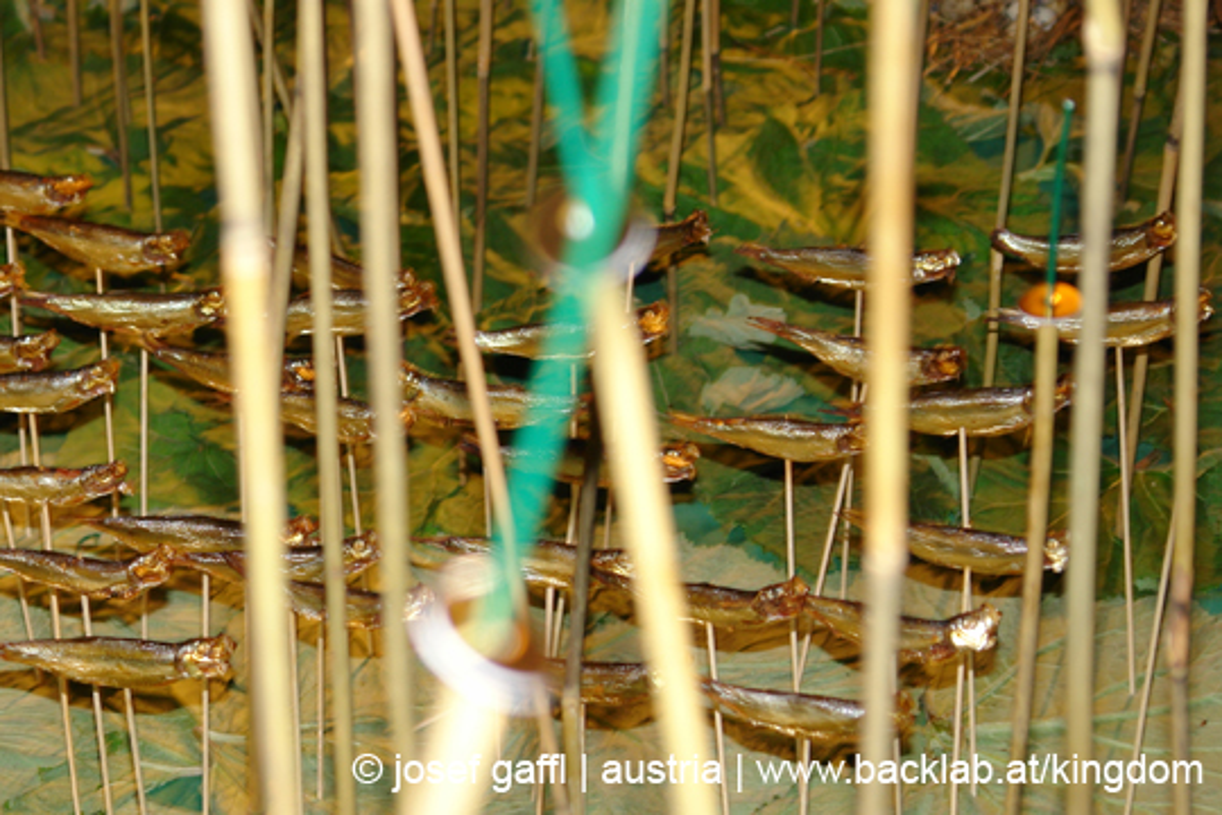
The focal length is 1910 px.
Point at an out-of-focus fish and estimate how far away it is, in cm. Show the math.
Location: (849, 263)
Endpoints: (736, 252), (956, 268)
Apparent size = √((956 - 736)² + (268 - 252)²) = 221 px
Actual size ≈ 10.5 cm
Depth = focal length × actual size / apparent size = 1910 × 10.5 / 221 = 90.7 cm
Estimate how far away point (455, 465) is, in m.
1.09
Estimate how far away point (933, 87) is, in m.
1.16
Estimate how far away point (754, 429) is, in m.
0.90
